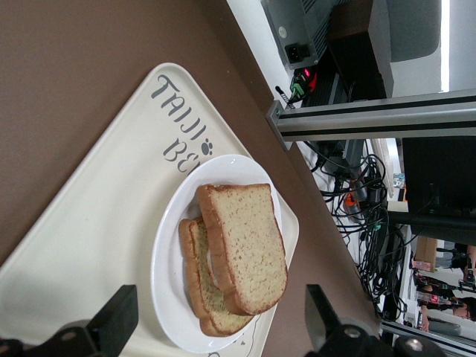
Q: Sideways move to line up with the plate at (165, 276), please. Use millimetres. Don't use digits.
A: sixty-seven millimetres to the left
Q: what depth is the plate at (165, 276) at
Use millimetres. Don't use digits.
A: two hundred ninety-four millimetres
